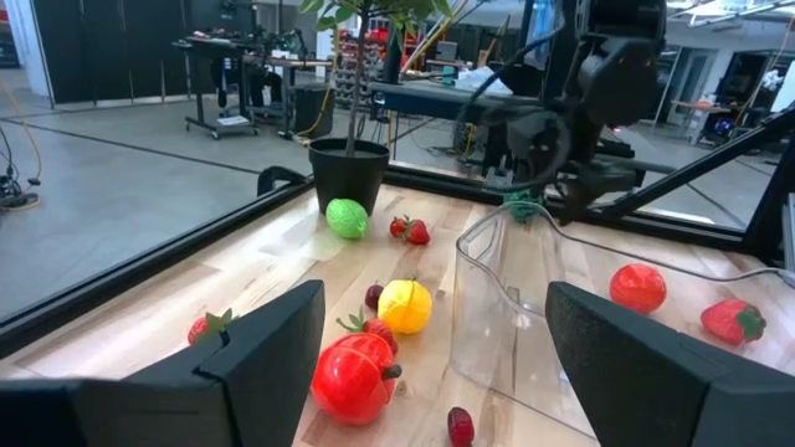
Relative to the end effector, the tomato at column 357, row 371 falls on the left.
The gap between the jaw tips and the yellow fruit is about ten inches.
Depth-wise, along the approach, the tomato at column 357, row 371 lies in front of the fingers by four inches.
